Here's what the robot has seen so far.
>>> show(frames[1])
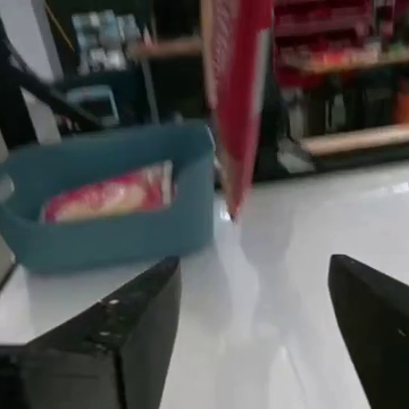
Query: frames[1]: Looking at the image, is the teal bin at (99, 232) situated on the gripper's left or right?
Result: left
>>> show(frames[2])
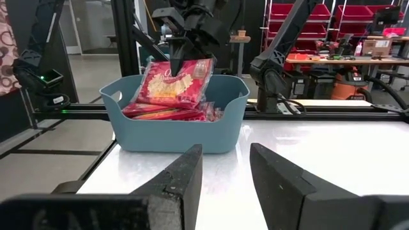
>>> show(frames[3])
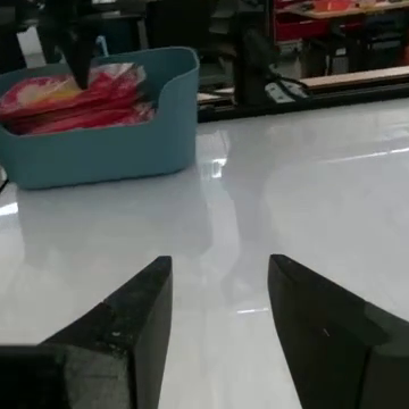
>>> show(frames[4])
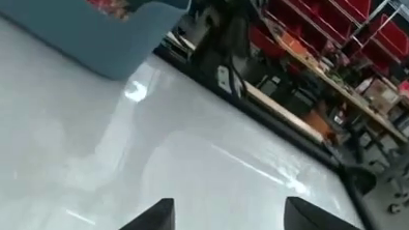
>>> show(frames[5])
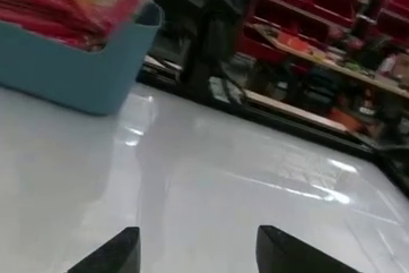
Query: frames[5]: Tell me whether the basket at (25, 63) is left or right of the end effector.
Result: left
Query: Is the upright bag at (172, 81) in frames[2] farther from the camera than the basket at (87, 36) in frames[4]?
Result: yes
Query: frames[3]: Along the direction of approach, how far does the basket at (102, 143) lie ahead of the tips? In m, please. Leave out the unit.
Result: 0.305
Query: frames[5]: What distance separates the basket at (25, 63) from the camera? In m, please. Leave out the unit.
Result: 0.382
